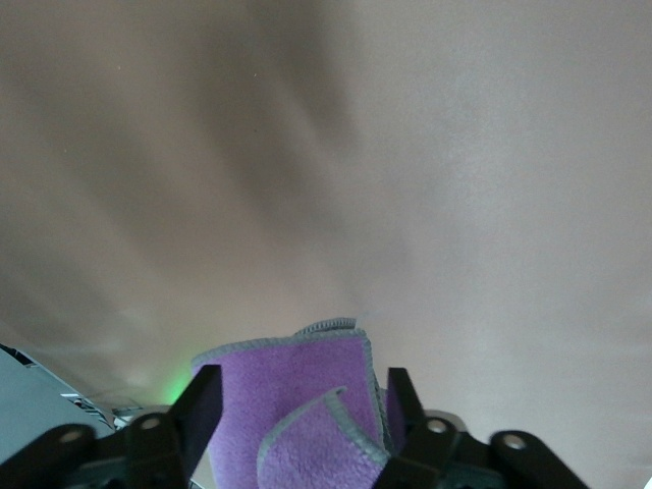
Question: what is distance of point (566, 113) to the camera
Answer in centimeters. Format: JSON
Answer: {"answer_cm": 33.7}

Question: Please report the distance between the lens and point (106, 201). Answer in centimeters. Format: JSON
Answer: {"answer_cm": 46.7}

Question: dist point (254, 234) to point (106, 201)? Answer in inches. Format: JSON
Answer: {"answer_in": 7.1}

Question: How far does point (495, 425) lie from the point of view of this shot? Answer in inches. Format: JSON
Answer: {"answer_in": 28.7}

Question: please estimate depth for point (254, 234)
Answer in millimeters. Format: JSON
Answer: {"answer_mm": 476}

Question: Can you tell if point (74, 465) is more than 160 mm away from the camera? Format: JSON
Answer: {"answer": false}

